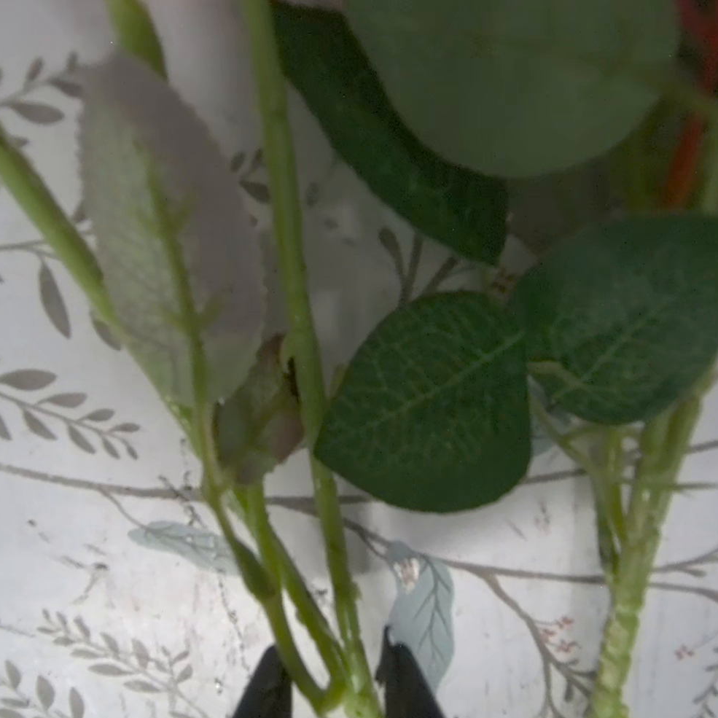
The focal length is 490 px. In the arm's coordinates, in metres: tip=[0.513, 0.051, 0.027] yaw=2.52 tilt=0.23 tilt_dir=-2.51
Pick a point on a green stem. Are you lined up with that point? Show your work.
Green stem: pixel (362, 704)
Spot straight below the gripper: (343, 632)
Gap right in the image: about 0.005 m
Gap up in the image: about -0.019 m
Image right, in the arm's axes = (cos(yaw), sin(yaw)) = (cos(2.52), sin(2.52)) = (-0.813, 0.582)
Image up, in the arm's axes = (-sin(yaw), cos(yaw)) = (-0.582, -0.813)
Move = gap right * image right + gap up * image up = 0.005 * (-0.813, 0.582) + (-0.019) * (-0.582, -0.813) = (0.007, 0.018) m
Target = tip + move = (0.513, 0.051) + (0.007, 0.018) = (0.520, 0.069) m
Length of the move = sqrt(0.007^2 + 0.018^2) = 0.019 m
Lined up (within 0.02 m)? 0.019 < 0.02, so yes
